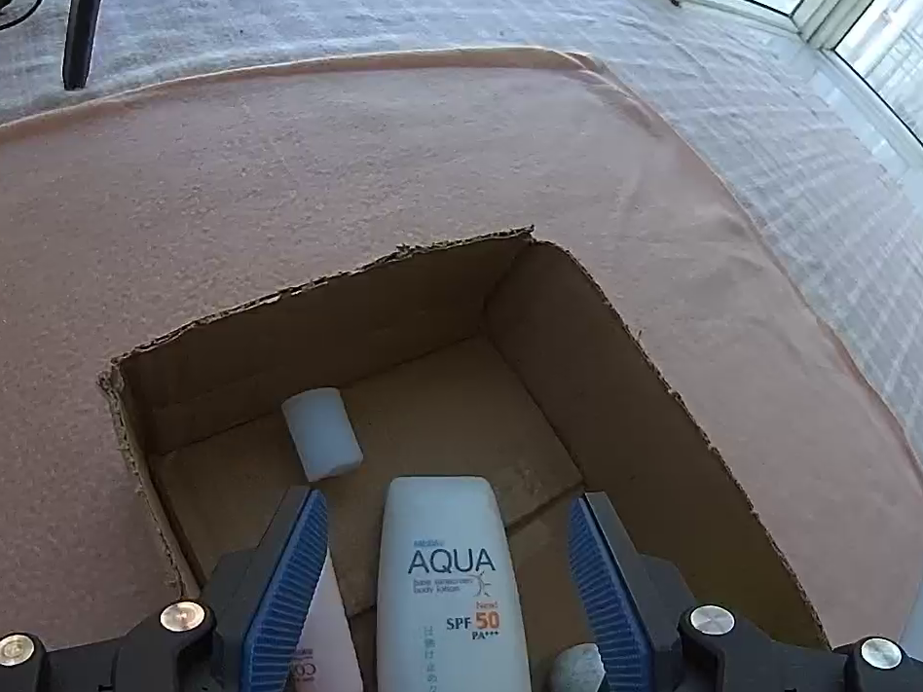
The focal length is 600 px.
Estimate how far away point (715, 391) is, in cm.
31.5
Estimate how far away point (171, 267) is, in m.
0.23
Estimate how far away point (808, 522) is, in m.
0.29
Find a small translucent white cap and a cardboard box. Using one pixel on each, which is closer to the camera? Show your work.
Small translucent white cap: at (317, 419), depth ≈ 20.5 cm
Cardboard box: at (485, 358), depth ≈ 26.0 cm
Depths: 20.5 < 26.0
Closer: small translucent white cap
